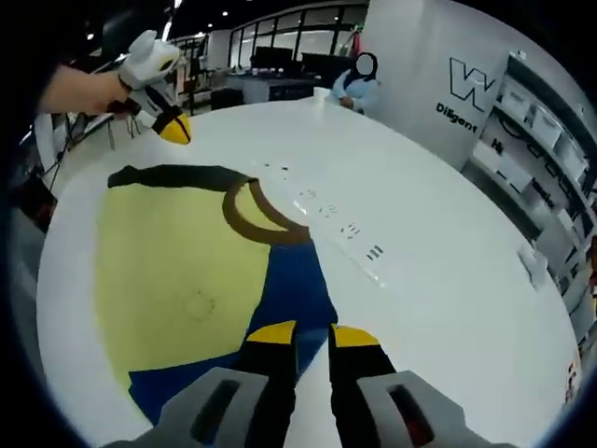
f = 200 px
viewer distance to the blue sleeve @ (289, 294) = 18.2 cm.
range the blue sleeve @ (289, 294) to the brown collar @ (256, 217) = 10.9 cm.
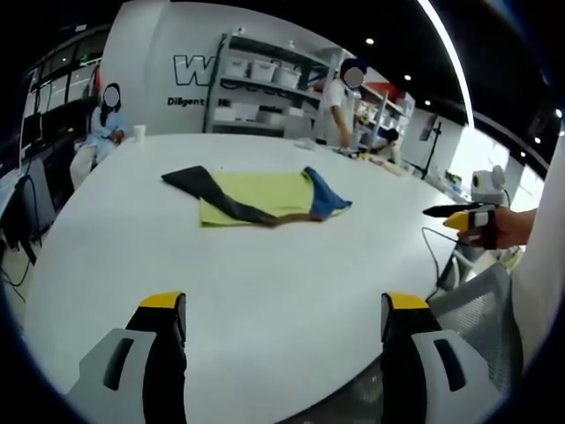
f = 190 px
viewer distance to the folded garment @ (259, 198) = 43.1 cm.
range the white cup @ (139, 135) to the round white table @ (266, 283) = 91.4 cm.
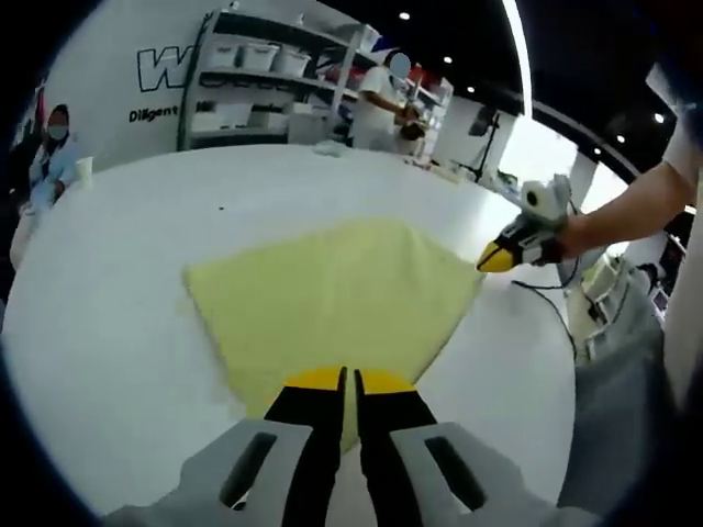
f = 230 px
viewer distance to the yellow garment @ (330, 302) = 22.5 cm.
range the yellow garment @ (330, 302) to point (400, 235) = 20.4 cm.
